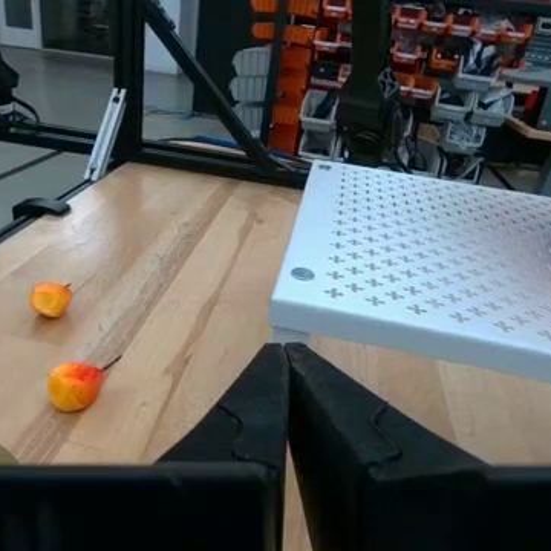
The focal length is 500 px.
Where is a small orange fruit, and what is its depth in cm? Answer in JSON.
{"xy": [75, 377], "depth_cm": 30.3}
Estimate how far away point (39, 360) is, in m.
0.346
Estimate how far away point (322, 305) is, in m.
0.184
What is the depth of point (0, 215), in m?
2.600
